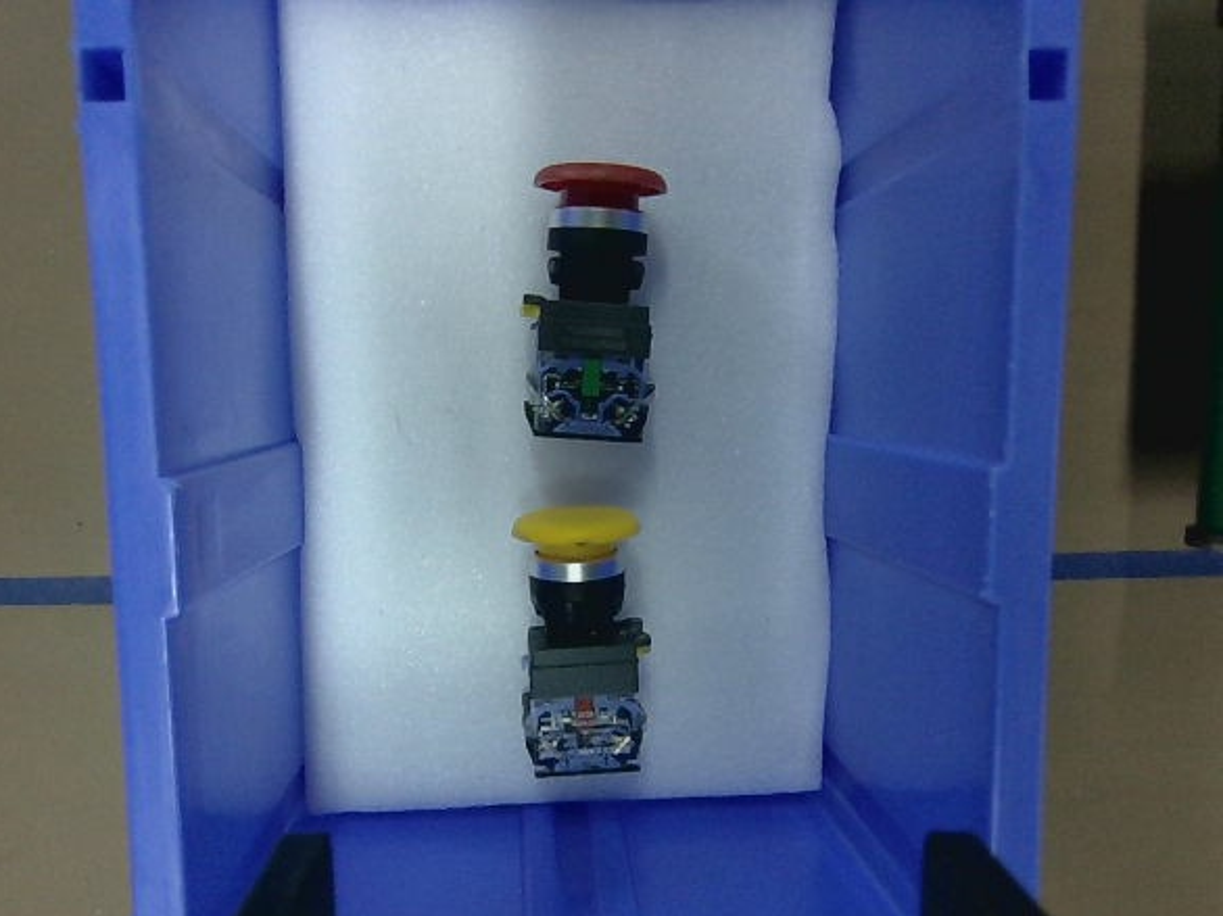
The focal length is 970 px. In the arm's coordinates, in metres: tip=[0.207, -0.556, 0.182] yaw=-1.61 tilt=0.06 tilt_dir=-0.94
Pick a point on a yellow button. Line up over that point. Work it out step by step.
Yellow button: pixel (585, 533)
Spot straight below the gripper: (586, 668)
Gap right in the image ≈ 0.000 m
Gap up in the image ≈ 0.040 m
Image right, in the arm's axes = (cos(yaw), sin(yaw)) = (cos(-1.61), sin(-1.61)) = (-0.039, -0.999)
Image up, in the arm's axes = (-sin(yaw), cos(yaw)) = (0.999, -0.039)
Move = gap right · image right + gap up · image up = 0.000 · (-0.039, -0.999) + 0.040 · (0.999, -0.039) = (0.040, -0.002) m
Target = tip + move = (0.207, -0.556) + (0.040, -0.002) = (0.247, -0.558) m
Length of the move = √(0.040² + (-0.002)²) = 0.040 m
Already lined up (within 0.02 m)? 0.040 ≥ 0.02, so no
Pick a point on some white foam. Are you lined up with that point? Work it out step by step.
White foam: pixel (426, 109)
Spot straight below the gripper: (586, 668)
Gap right in the image ≈ -0.044 m
Gap up in the image ≈ 0.168 m
Image right, in the arm's axes = (cos(yaw), sin(yaw)) = (cos(-1.61), sin(-1.61)) = (-0.039, -0.999)
Image up, in the arm's axes = (-sin(yaw), cos(yaw)) = (0.999, -0.039)
Move = gap right · image right + gap up · image up = -0.044 · (-0.039, -0.999) + 0.168 · (0.999, -0.039) = (0.170, 0.037) m
Target = tip + move = (0.207, -0.556) + (0.170, 0.037) = (0.377, -0.519) m
Length of the move = √(0.170² + 0.037²) = 0.174 m
Lined up (within 0.02 m)? 0.174 ≥ 0.02, so no
